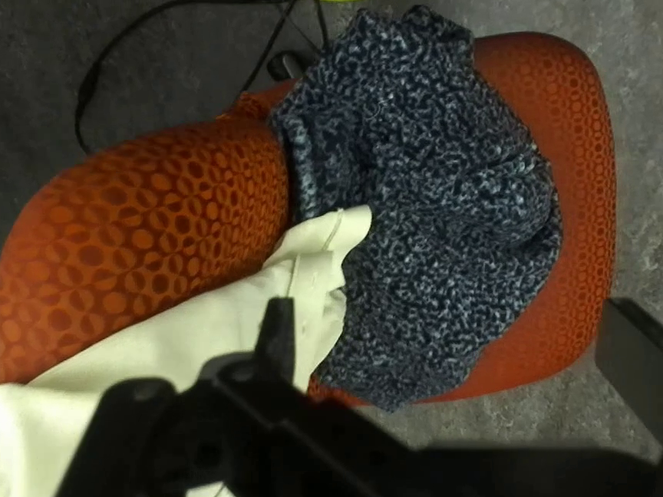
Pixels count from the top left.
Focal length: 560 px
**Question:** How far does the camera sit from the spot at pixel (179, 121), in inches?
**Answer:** 47.9 in or so.

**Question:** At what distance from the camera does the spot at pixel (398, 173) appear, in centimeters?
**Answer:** 58.5 cm, roughly.

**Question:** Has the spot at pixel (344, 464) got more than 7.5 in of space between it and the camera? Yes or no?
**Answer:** no

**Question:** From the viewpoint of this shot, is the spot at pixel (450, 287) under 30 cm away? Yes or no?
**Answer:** no

